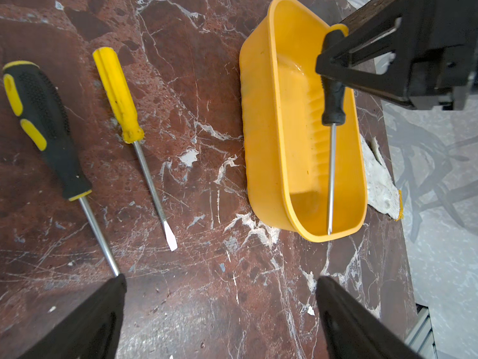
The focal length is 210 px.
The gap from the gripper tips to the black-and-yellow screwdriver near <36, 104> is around 141 millimetres.
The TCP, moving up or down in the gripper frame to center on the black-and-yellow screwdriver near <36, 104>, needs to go 61 millimetres up.
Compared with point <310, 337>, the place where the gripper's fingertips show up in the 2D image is higher.
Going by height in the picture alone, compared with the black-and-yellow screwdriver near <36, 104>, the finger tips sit lower.
